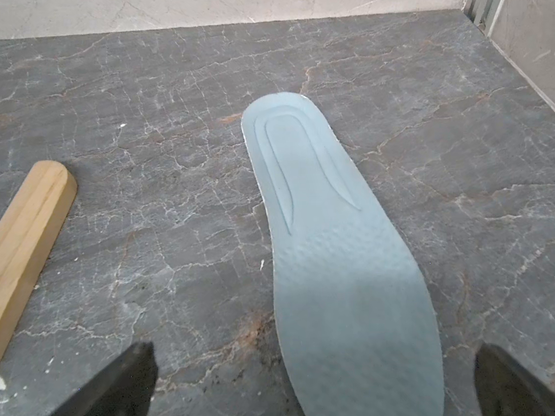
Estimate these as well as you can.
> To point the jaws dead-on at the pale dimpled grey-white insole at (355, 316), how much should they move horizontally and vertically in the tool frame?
0.018 m to the right, 0.057 m down
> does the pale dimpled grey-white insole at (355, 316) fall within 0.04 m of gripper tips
no
